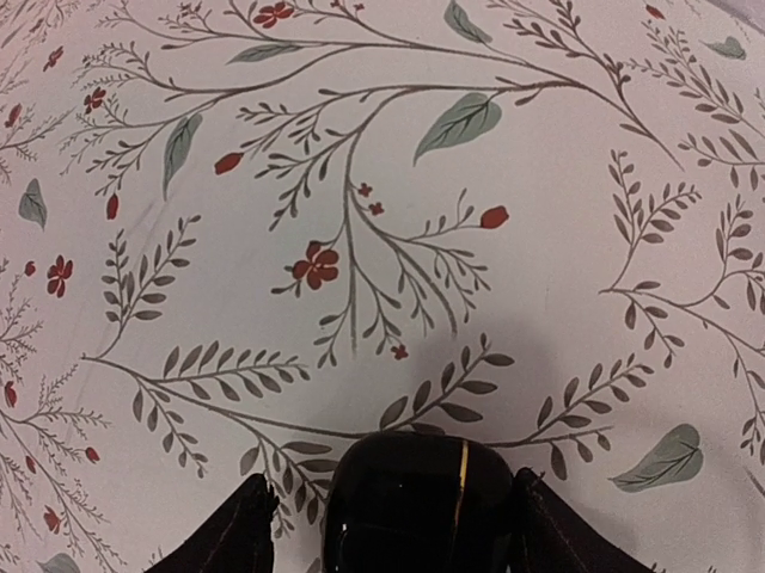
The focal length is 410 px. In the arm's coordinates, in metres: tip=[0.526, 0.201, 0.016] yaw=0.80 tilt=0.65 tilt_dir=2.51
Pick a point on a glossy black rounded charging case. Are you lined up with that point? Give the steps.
Glossy black rounded charging case: pixel (412, 507)
Going straight down, the gripper lands at: (389, 492)
Error right in the picture ≈ 0.006 m
Error up in the picture ≈ 0.002 m
Picture right, in the arm's axes = (cos(yaw), sin(yaw)) = (cos(0.80), sin(0.80)) = (0.697, 0.717)
Picture up, in the arm's axes = (-sin(yaw), cos(yaw)) = (-0.717, 0.697)
Move = error right × picture right + error up × picture up = 0.006 × (0.697, 0.717) + 0.002 × (-0.717, 0.697) = (0.003, 0.006) m
New position = tip + move = (0.526, 0.201) + (0.003, 0.006) = (0.529, 0.207) m
Length of the move = √(0.003² + 0.006²) = 0.007 m
Lined up (within 0.02 m)? 0.007 < 0.02, so yes
